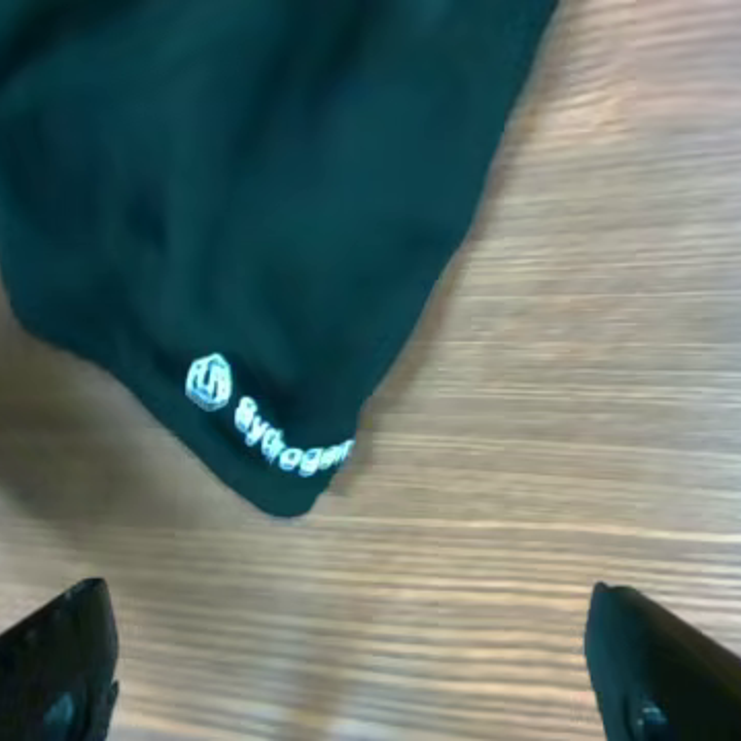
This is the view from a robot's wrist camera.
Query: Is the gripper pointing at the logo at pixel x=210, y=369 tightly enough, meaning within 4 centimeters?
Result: No
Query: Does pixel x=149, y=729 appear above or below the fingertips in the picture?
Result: Below
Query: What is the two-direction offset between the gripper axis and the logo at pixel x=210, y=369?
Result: 5.5 centimeters to the left, 2.6 centimeters down
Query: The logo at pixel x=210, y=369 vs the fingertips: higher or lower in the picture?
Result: Higher
